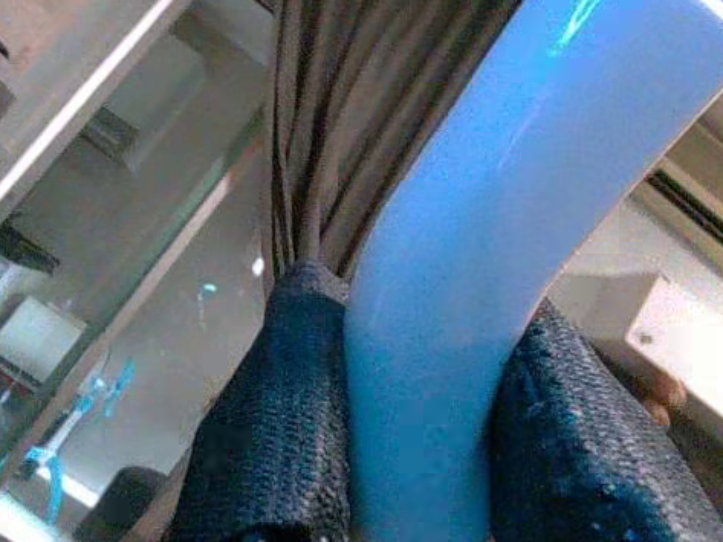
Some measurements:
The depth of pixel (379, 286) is 0.071m.
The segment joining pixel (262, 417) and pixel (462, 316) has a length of 0.025m.
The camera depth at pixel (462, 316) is 0.070m.
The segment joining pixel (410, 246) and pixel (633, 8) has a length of 0.033m.
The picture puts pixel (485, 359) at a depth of 0.073m.
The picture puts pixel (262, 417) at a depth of 0.061m.
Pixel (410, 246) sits 0.069m from the camera.
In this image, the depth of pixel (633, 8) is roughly 0.062m.
